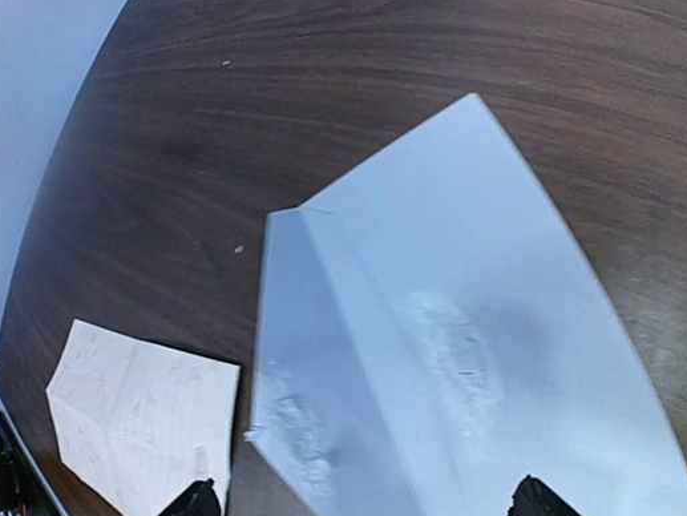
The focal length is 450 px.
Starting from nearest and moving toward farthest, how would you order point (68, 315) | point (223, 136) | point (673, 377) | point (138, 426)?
1. point (673, 377)
2. point (138, 426)
3. point (223, 136)
4. point (68, 315)

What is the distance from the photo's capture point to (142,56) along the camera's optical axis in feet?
1.274

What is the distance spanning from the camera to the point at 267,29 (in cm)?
29.9

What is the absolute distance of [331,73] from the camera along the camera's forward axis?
10.14 inches

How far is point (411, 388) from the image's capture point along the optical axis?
0.633 feet

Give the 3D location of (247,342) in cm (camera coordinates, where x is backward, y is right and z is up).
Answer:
(-24.4, -5.3, -4.7)

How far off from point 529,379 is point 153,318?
23.8cm

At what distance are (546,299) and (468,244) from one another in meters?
0.043

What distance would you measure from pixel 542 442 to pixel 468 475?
0.115 feet

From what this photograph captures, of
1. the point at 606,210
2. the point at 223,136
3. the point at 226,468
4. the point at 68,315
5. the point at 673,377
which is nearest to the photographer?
the point at 673,377

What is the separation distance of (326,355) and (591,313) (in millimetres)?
124

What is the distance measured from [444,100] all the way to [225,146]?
0.488 ft

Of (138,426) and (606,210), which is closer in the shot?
(606,210)

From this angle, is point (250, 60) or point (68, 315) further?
point (68, 315)

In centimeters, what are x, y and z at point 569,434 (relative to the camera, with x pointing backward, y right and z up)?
(-15.6, 9.1, -7.1)

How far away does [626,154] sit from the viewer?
168 mm

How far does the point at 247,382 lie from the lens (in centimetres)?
23.8

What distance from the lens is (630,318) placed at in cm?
15.5

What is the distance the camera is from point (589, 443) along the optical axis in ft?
0.497

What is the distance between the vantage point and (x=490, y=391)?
0.176 m

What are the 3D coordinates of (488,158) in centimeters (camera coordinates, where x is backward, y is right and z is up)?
(-19.9, 6.7, 4.6)

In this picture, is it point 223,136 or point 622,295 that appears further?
point 223,136

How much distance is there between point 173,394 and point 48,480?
23.6cm
